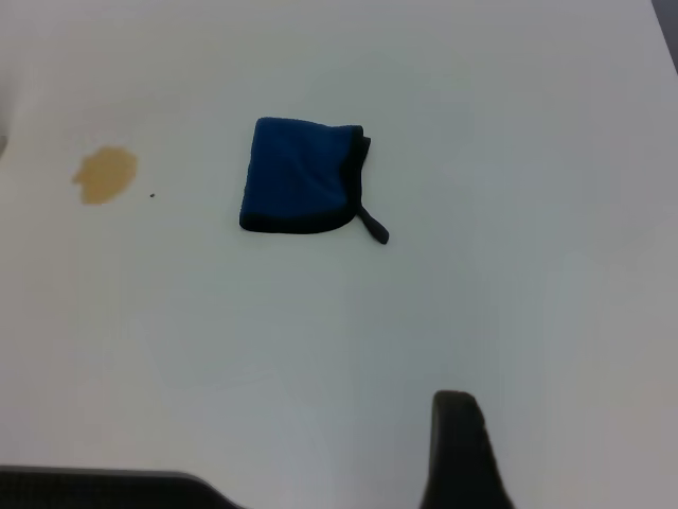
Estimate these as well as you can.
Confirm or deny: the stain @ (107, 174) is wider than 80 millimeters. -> no
